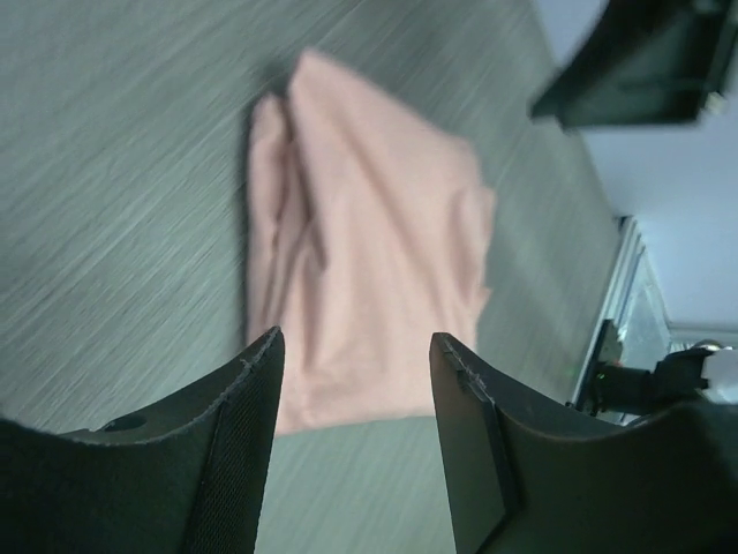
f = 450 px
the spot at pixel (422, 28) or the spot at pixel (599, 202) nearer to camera the spot at pixel (422, 28)
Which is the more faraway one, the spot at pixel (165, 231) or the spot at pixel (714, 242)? the spot at pixel (714, 242)
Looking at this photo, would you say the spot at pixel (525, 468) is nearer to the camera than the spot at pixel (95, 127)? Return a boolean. true
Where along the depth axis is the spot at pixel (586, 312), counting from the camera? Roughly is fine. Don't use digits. twenty-five inches
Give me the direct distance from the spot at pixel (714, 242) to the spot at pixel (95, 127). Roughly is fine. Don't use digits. thirty-four inches
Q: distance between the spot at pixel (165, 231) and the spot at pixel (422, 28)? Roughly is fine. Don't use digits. eleven inches
